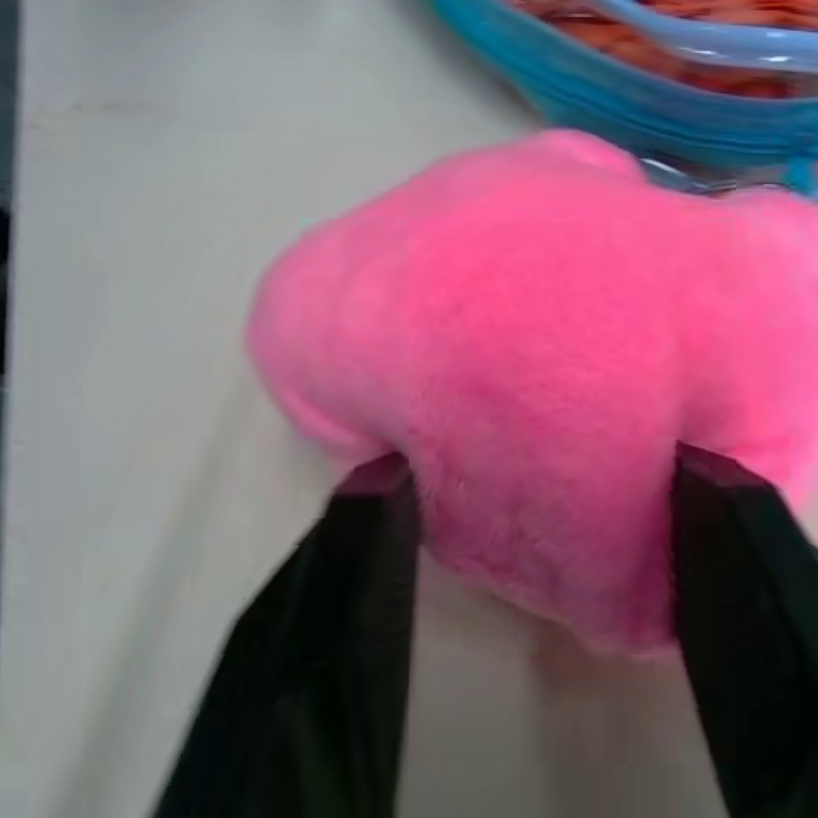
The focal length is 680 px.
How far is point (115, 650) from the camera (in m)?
0.128
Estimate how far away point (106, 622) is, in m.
0.130
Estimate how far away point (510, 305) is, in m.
0.082
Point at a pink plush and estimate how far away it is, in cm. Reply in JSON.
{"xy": [553, 358], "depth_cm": 8.0}
